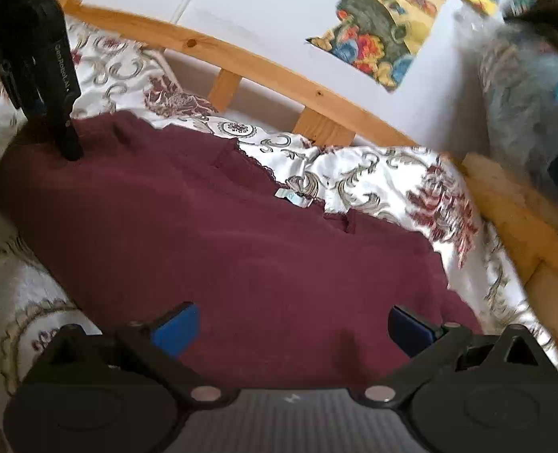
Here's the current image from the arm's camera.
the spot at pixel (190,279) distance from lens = 18.6 centimetres
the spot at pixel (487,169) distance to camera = 52.8 centimetres
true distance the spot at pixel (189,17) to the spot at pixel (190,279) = 64.5 centimetres
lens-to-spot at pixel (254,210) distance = 29.1 centimetres
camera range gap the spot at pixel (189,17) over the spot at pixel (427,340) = 45.4 centimetres
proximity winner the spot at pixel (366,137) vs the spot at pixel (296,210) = the spot at pixel (296,210)
